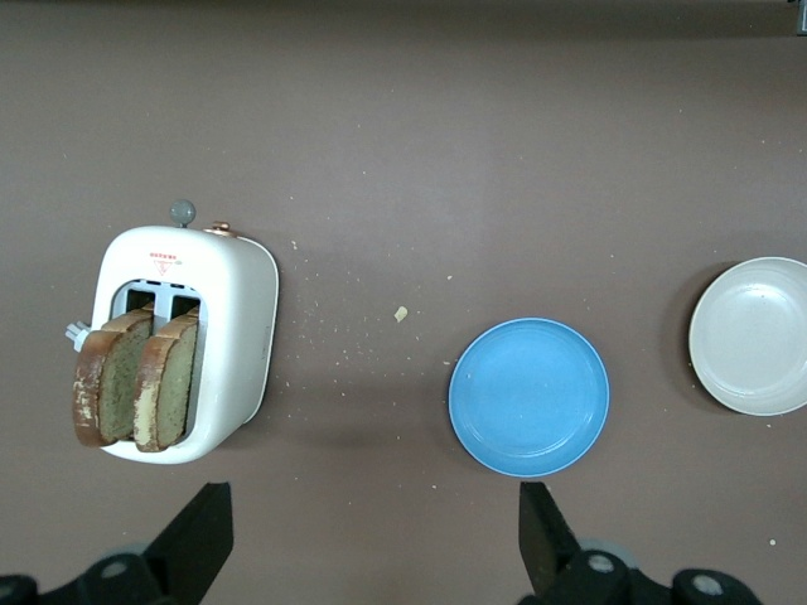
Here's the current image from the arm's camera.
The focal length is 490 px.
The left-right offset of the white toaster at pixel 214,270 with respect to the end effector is 16.5 centimeters to the left.
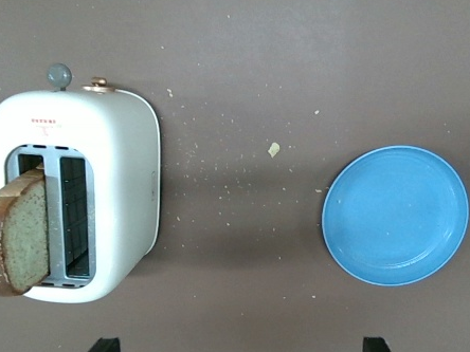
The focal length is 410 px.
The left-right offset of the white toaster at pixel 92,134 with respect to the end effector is 16.0 centimeters to the left.
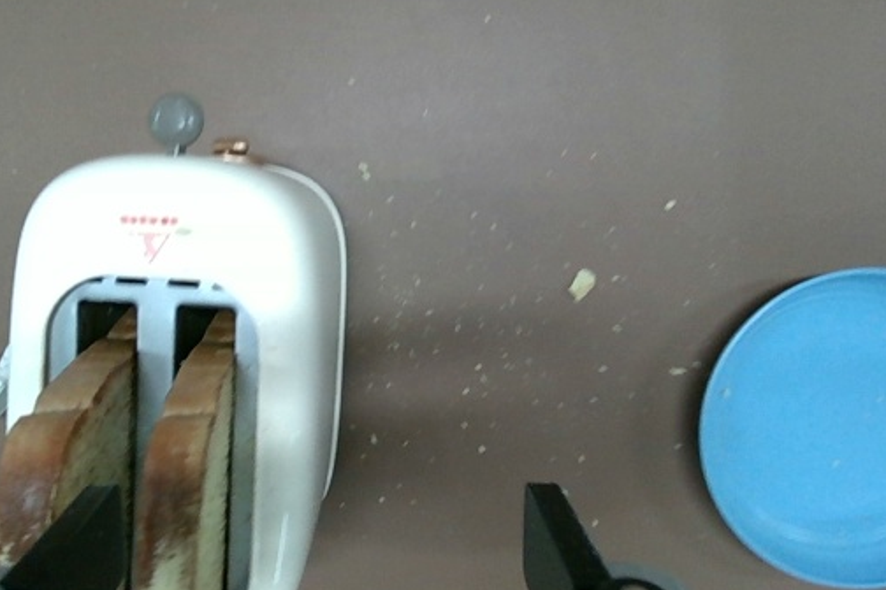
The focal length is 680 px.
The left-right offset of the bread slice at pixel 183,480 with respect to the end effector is 4.7 centimeters to the left.
